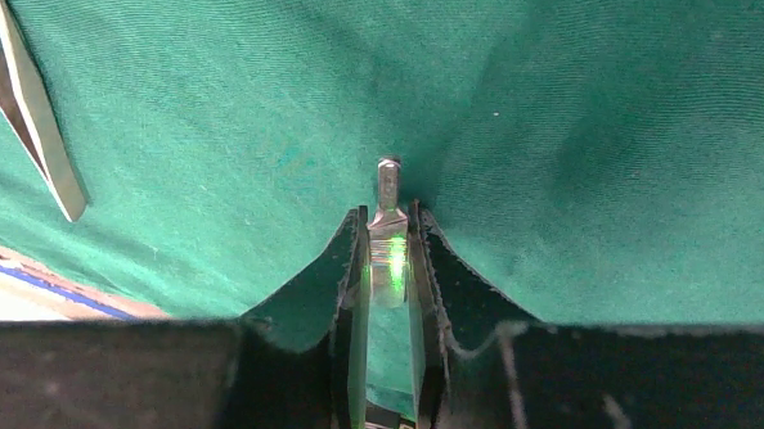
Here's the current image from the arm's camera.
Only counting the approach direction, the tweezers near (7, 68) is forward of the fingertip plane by 3.9 centimeters.
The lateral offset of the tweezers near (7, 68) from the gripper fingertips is 11.1 centimeters to the left.
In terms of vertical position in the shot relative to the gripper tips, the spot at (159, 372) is further down.
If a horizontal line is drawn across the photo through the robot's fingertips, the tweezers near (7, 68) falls above it.
